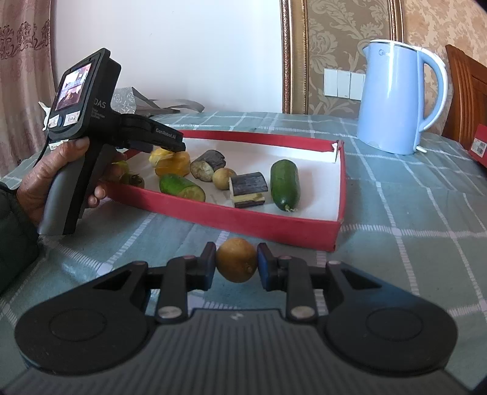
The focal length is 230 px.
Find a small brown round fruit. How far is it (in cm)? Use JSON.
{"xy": [236, 259], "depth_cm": 12.5}
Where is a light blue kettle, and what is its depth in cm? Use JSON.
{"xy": [392, 97], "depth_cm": 33.6}
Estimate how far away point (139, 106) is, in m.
0.598
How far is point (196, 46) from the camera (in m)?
0.715
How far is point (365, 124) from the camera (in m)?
0.410
